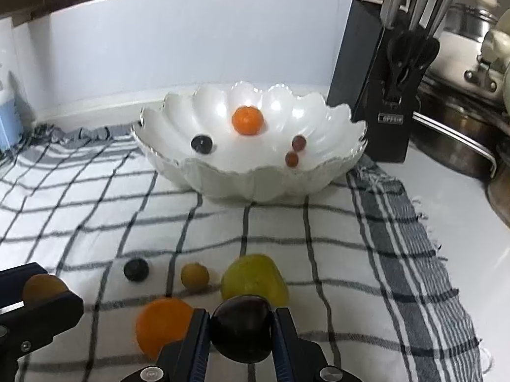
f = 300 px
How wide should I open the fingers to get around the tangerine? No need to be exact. 49 millimetres
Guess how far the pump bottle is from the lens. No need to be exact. 388 millimetres
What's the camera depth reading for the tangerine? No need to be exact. 415 millimetres
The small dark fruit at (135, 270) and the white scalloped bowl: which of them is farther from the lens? the white scalloped bowl
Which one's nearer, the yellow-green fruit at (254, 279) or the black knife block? the yellow-green fruit
